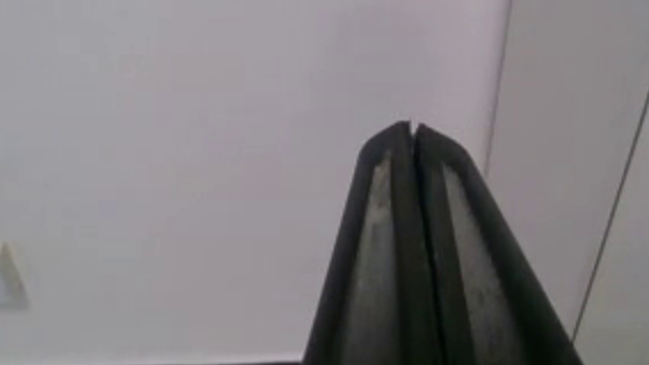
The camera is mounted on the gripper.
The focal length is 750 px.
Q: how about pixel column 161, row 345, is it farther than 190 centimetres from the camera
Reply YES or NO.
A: NO
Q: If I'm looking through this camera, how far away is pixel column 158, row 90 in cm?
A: 74.7 centimetres
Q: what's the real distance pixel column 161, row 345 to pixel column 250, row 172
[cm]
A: 34.7 centimetres
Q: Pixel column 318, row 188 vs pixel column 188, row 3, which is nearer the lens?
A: pixel column 188, row 3
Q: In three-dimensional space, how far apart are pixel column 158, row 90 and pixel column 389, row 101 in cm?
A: 22.9 centimetres
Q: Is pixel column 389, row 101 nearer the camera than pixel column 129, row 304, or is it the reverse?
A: pixel column 389, row 101
